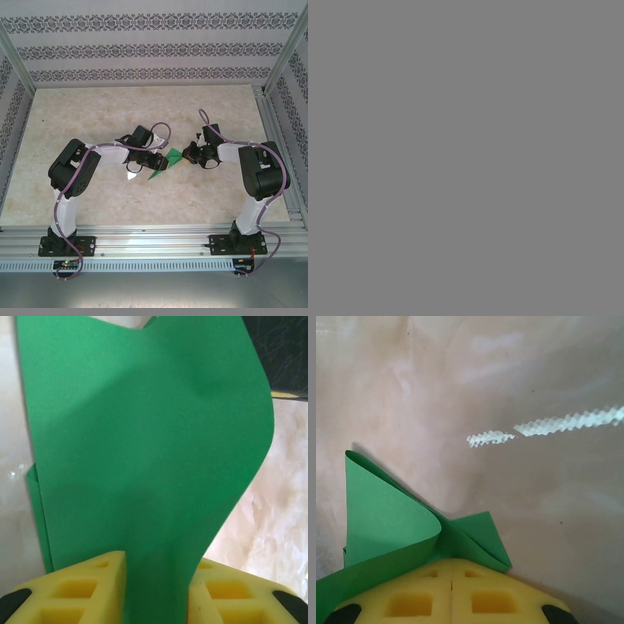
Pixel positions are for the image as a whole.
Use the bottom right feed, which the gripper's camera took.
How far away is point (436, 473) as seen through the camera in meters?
0.09

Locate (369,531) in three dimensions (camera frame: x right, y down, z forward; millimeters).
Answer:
(-42, 26, 117)

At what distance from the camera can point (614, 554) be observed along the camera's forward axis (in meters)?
0.06

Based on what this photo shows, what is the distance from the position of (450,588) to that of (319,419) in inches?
3.94

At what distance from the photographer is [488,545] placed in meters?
0.08

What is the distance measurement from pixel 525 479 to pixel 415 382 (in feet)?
0.14

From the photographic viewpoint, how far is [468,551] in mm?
87

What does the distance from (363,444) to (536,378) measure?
2.91 inches

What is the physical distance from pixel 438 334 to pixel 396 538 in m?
0.07

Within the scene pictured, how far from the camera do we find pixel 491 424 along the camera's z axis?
73 mm

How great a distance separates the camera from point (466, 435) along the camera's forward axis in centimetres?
7.9

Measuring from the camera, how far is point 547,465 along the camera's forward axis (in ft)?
0.22

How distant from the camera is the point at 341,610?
0.197 ft

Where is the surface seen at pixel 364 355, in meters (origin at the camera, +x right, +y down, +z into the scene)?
(-0.036, -0.039, 0.096)

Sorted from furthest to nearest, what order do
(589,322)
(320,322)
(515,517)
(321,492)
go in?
(321,492) → (320,322) → (515,517) → (589,322)

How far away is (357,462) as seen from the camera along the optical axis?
0.11m

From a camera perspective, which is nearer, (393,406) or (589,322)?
(589,322)

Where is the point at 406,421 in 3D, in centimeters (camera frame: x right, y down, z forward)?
(-2.1, -1.6, 9.2)

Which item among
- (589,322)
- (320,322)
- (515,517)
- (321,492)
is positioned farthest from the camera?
(321,492)

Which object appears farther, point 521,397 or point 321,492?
point 321,492

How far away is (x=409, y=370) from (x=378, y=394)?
0.058ft

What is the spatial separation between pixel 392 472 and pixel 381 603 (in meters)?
0.05
